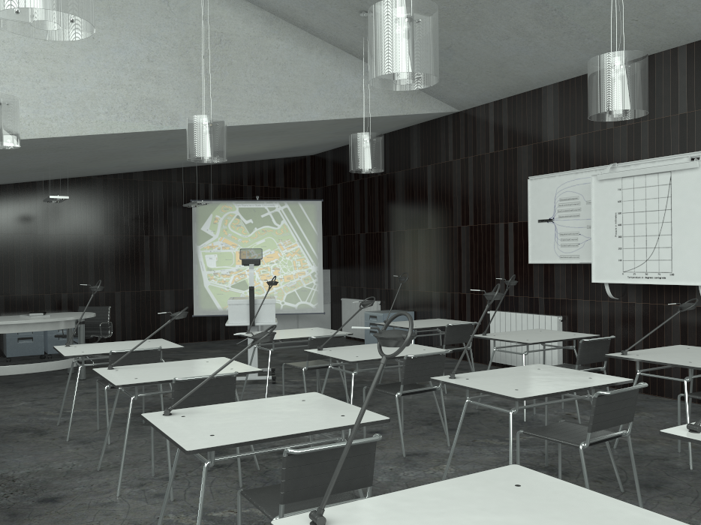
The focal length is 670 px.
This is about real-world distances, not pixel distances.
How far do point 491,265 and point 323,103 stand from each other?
2.82 m

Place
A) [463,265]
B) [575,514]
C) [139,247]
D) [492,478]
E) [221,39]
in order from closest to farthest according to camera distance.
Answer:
[575,514] → [492,478] → [221,39] → [463,265] → [139,247]

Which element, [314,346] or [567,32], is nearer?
[314,346]

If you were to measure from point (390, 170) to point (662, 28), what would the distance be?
467 cm

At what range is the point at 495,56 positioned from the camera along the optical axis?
23.3 feet

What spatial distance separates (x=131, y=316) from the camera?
1040cm

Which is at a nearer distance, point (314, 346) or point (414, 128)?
point (314, 346)

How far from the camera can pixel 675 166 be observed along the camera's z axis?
588 centimetres

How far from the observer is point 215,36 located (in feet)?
23.0

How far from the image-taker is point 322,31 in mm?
7485

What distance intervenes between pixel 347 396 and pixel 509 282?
1734 mm

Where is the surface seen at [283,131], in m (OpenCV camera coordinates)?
(-0.82, -1.60, 8.15)

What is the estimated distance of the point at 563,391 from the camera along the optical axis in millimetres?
3421

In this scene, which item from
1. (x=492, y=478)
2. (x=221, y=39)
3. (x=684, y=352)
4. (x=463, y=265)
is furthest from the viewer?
(x=463, y=265)

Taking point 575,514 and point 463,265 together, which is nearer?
point 575,514

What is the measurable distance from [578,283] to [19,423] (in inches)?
218

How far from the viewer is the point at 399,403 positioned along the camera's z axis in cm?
618

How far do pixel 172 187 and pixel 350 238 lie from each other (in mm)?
2994

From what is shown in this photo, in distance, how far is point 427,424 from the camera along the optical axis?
5.37 metres

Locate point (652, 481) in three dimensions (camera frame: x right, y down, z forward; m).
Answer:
(1.80, 1.31, 3.97)

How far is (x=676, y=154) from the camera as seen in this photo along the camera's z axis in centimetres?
614

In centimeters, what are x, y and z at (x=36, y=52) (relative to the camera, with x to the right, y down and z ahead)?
(-287, -192, 608)

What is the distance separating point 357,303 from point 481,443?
5988 millimetres
